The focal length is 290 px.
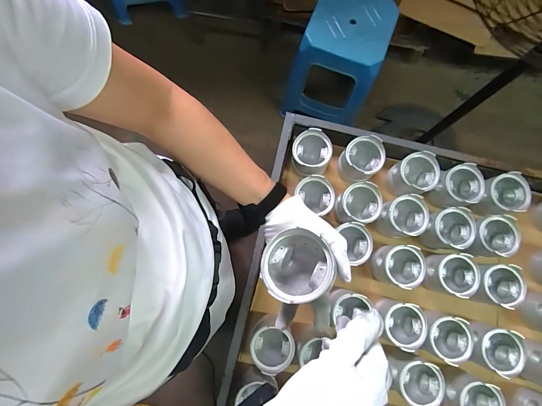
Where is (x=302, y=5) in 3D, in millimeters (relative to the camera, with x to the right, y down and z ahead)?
(143, -905, 1337)

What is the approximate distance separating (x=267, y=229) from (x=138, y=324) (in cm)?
20.6

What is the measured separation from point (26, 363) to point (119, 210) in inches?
4.05

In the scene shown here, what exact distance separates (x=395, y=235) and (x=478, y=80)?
4.444ft

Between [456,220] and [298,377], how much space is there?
542 mm

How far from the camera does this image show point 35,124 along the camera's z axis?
0.165 m

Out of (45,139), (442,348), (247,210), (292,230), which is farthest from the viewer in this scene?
(247,210)

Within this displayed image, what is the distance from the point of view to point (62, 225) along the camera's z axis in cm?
17.3

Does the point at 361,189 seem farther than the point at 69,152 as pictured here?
Yes

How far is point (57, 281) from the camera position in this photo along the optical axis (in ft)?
0.560

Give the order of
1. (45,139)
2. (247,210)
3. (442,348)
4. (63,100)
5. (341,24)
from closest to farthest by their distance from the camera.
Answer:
(45,139), (63,100), (442,348), (341,24), (247,210)

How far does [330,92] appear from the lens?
136.7 cm

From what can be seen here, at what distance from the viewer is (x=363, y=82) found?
105.0 cm

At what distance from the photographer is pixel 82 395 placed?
0.196 metres

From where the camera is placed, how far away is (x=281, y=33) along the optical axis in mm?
1403

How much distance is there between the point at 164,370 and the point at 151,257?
0.125 m

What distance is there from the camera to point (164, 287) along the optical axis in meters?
0.294

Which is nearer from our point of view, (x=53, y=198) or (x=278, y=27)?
(x=53, y=198)

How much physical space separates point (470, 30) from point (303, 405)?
146.8 cm

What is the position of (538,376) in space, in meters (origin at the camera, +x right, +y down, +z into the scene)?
(0.548, 0.354, 0.598)

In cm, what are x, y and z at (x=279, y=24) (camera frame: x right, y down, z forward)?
(4.3, -85.3, 139.6)

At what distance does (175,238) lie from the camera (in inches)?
11.99
